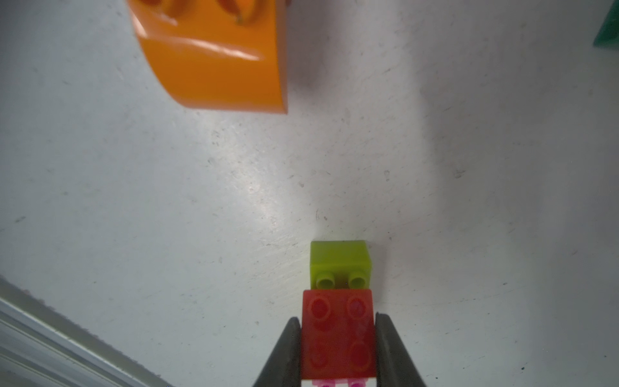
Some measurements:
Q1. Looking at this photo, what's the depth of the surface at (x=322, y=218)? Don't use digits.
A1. Eleven centimetres

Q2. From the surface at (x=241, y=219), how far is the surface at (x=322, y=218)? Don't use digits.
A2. Four centimetres

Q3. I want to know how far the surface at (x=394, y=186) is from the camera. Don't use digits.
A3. Eleven centimetres

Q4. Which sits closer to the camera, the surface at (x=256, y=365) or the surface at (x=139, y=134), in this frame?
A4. The surface at (x=139, y=134)

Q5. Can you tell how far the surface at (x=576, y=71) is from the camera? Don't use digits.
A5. Nine centimetres

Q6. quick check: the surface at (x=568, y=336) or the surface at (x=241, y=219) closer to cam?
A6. The surface at (x=241, y=219)

